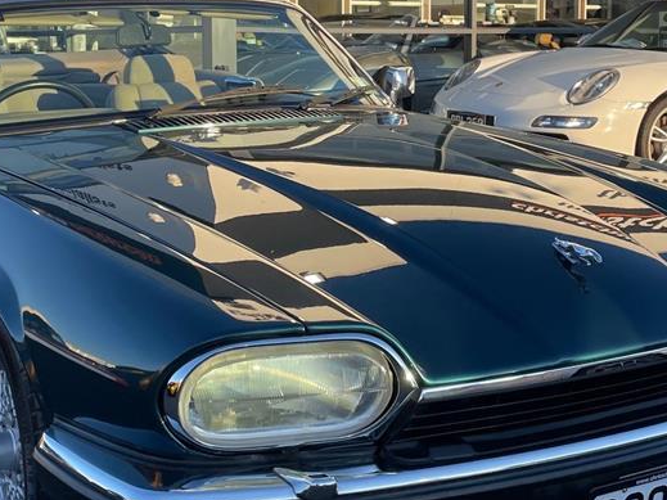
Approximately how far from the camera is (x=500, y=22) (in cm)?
1153

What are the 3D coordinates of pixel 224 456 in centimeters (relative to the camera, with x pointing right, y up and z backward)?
(-18, -34, -181)

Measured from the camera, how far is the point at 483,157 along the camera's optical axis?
292 centimetres

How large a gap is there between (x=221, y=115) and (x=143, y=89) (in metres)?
0.29

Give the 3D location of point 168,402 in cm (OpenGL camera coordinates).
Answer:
(-26, -24, -177)

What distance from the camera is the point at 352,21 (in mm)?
10582

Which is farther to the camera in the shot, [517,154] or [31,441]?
[517,154]

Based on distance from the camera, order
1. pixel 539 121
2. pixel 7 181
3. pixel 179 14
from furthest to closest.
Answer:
pixel 539 121
pixel 179 14
pixel 7 181

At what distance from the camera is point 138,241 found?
6.71 feet

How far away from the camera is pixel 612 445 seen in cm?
196

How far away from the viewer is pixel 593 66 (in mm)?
7393

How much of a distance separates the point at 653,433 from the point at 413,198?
2.40 ft

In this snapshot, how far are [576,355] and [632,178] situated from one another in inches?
41.4

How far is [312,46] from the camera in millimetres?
3789

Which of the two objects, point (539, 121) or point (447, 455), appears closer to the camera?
point (447, 455)

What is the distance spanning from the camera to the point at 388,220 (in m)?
2.25

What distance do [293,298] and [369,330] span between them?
0.15 meters

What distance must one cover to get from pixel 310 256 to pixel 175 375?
40 centimetres

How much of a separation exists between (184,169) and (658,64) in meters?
5.51

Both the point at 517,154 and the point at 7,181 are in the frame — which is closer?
the point at 7,181

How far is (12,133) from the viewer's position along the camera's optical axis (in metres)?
3.04

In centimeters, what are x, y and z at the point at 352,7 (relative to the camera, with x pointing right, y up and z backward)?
(19, 241, -1055)

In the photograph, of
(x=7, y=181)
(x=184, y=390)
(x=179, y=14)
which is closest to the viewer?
(x=184, y=390)
